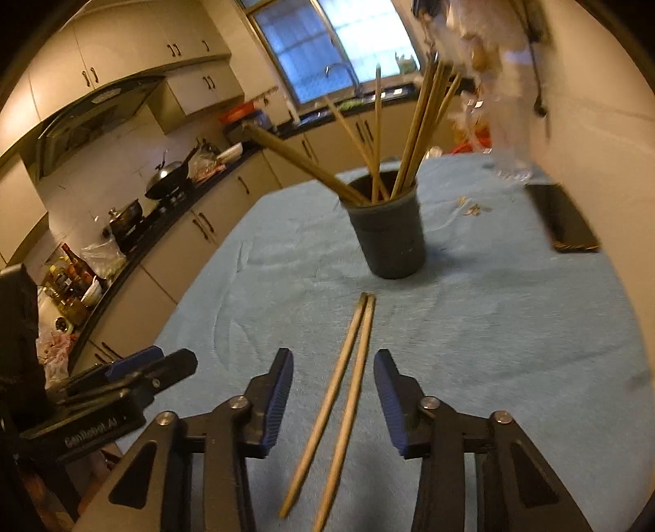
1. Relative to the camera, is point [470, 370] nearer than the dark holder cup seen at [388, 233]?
Yes.
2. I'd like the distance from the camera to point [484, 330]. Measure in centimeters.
19.0
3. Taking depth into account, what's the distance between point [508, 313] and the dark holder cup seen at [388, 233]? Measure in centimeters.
13.8
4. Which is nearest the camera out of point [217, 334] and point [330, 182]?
point [330, 182]
